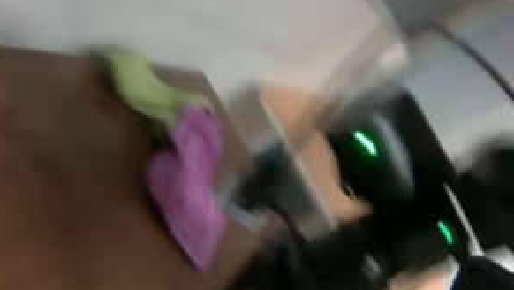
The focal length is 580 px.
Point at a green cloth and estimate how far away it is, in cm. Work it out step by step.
Location: (136, 83)
Opposite edges: (111, 46), (177, 112)
Apparent size = √((177 − 111)² + (112 − 46)²) = 93 px
Real size ≈ 14.3 cm
Distance = focal length × real size / apparent size = 580 × 14.3 / 93 = 89.2 cm
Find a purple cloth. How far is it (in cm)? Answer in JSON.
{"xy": [191, 186], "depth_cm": 81.6}
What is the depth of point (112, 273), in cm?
62.3
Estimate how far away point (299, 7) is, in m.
1.18
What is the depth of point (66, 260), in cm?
57.1
